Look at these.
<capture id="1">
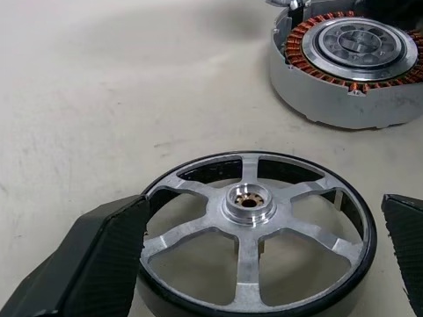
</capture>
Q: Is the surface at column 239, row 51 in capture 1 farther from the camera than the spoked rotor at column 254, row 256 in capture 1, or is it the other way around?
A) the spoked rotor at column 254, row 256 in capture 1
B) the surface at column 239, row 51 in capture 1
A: B
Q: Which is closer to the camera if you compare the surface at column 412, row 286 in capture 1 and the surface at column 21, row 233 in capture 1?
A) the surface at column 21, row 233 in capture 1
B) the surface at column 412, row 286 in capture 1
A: B
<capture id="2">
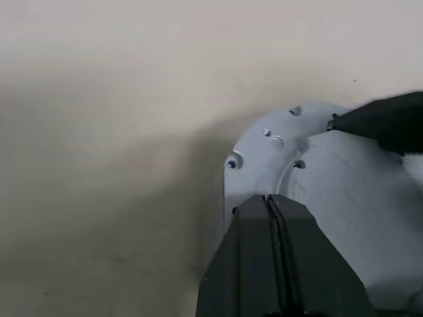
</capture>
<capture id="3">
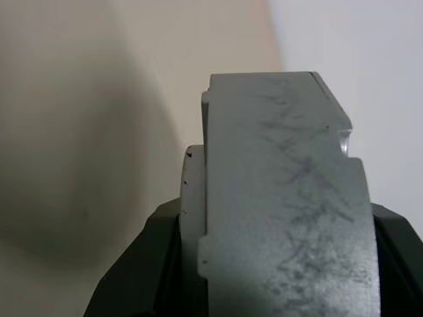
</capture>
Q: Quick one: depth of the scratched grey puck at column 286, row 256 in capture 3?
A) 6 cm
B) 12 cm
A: A
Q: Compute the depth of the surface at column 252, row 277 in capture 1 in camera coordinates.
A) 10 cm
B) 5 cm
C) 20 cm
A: A
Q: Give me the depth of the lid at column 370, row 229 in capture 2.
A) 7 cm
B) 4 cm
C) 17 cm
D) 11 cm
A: D
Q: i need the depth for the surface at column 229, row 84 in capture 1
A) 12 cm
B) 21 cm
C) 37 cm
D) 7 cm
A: B
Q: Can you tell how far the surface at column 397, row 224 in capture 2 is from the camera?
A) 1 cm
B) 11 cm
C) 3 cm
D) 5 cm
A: B
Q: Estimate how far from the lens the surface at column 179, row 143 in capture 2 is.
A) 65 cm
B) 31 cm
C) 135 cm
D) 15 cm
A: D
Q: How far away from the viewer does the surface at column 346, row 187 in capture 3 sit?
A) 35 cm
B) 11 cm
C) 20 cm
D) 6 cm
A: D
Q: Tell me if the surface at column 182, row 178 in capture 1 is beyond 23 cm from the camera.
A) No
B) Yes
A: A
